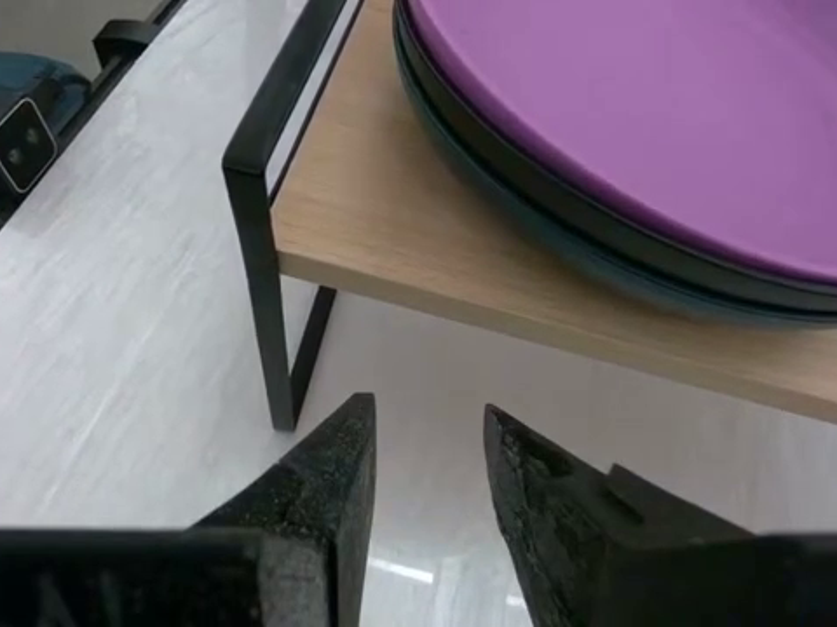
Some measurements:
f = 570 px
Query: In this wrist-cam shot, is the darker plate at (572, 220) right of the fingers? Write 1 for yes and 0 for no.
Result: 1
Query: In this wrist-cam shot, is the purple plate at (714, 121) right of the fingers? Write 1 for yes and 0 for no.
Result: 1
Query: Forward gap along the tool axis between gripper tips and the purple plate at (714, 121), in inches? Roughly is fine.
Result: 4 inches
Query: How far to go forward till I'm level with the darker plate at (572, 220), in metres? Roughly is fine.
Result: 0.04 metres
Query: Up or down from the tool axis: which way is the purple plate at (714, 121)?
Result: up
